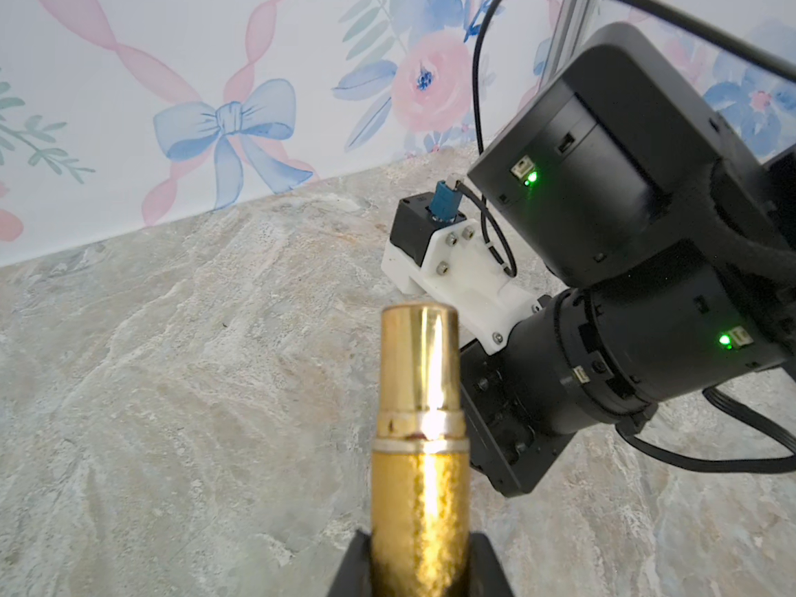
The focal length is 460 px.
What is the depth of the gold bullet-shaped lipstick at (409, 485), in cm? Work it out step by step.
Actual span ~ 1.7 cm
Edges: (372, 485), (468, 486)
Apparent span = sqrt((468 - 372)**2 + (486 - 485)**2) = 96 px
Depth = focal length * actual span / apparent span = 460 * 1.7 / 96 = 8.1 cm
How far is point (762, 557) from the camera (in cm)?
30.3
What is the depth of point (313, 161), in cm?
55.4
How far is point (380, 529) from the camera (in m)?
0.08
